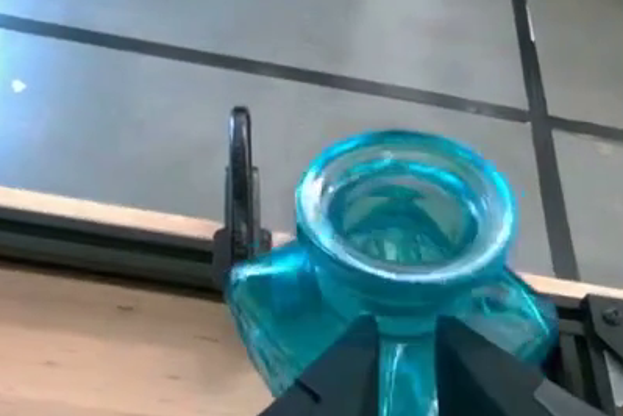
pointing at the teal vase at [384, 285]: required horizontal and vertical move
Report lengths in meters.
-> 0.005 metres left, then 0.015 metres up.
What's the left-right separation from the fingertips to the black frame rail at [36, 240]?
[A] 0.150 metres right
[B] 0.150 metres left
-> B
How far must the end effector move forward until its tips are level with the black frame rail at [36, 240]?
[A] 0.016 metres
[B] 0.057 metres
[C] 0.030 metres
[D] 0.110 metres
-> D
